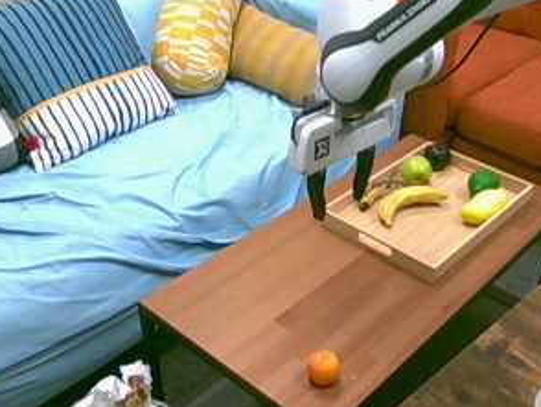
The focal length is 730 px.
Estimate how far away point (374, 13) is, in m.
0.943
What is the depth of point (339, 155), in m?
1.068
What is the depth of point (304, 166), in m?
1.024
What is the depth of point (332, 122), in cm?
102.7
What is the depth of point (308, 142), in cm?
100.9
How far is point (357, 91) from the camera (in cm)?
87.1
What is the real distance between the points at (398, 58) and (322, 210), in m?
0.332
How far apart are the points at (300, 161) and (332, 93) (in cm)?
15.1
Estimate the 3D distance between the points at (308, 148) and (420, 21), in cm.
27.0
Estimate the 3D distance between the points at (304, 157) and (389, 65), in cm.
22.0
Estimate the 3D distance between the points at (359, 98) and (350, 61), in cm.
4.5
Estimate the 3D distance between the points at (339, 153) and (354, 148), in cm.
3.2
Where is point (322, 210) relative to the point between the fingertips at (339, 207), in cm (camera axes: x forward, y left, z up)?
-4.5, 2.8, -0.6
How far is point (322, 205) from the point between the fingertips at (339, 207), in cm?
5.9
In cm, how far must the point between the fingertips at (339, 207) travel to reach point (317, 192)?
7.4
